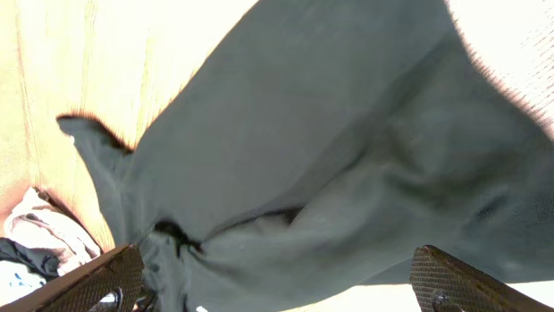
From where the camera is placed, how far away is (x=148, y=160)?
367 millimetres

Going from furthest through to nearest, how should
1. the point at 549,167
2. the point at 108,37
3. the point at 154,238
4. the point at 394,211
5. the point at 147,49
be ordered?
1. the point at 154,238
2. the point at 108,37
3. the point at 147,49
4. the point at 394,211
5. the point at 549,167

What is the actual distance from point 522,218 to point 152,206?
0.40 meters

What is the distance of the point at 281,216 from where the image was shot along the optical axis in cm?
28.0

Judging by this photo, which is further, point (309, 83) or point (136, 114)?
point (136, 114)

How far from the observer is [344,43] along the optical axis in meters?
0.19

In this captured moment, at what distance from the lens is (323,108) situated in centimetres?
21.9

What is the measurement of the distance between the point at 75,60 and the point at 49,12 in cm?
6.6

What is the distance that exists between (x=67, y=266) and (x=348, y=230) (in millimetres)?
645

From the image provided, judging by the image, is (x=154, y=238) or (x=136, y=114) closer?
(x=136, y=114)

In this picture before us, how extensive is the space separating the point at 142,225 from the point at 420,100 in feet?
1.34

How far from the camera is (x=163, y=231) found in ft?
1.33

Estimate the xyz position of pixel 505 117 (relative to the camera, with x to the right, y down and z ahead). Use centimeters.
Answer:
(12.8, -2.2, 16.1)

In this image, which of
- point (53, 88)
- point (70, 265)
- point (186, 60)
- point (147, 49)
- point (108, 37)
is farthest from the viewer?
point (70, 265)

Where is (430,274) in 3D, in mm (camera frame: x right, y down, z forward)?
(45, 35, 85)

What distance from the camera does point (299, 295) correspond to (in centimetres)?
29.9

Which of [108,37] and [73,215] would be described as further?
[73,215]

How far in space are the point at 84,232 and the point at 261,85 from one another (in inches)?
22.93

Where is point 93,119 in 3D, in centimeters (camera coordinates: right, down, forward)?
(-26.6, -5.3, 41.6)

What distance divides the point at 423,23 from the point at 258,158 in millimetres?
167

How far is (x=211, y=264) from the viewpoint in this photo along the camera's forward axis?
0.35m

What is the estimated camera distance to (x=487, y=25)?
0.15m

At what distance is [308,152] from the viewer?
24.1 cm
